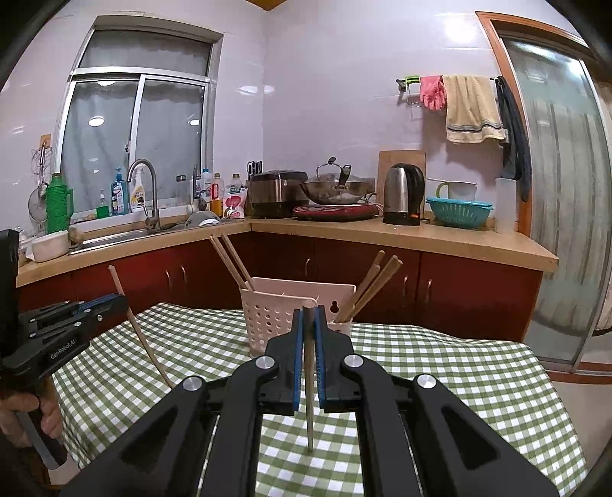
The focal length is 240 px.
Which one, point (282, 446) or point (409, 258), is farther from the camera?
point (409, 258)

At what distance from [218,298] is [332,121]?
1.18m

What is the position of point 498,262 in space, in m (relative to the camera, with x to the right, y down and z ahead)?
(0.470, 0.012, 0.438)

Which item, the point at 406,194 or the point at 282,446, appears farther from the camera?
the point at 406,194

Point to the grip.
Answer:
(64,317)

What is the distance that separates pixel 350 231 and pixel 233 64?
1.67 meters

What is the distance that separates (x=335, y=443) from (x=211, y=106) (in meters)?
1.83

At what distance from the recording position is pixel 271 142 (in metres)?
1.60

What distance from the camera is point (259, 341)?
1.273ft

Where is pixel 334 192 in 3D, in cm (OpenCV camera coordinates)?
(11.0, -27.0, 94.1)

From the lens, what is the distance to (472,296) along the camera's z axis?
0.51 meters

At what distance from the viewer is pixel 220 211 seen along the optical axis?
123.9cm

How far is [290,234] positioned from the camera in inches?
34.09

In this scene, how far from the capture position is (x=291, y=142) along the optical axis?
1484 mm

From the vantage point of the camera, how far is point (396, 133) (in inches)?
41.05

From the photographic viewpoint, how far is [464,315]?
1.751ft

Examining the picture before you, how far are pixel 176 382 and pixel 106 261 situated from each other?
0.51 meters

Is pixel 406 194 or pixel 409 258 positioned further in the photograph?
pixel 406 194
